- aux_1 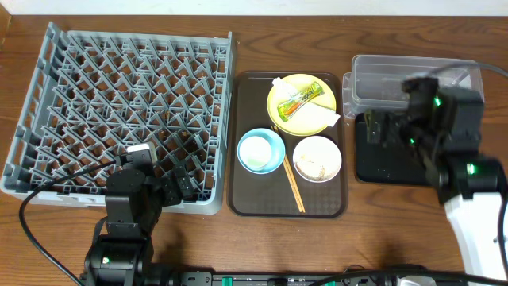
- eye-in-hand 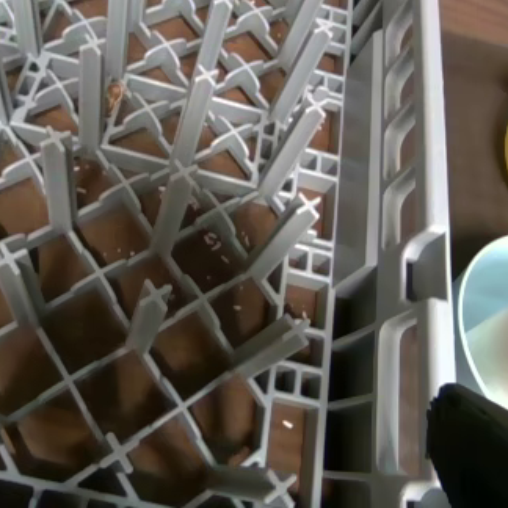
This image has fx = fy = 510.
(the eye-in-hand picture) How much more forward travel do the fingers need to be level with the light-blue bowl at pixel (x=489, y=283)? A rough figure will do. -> 17 cm
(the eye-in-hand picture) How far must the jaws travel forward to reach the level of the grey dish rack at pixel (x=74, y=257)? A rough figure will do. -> 17 cm
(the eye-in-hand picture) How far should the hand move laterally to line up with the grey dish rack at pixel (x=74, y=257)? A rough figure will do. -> 6 cm left
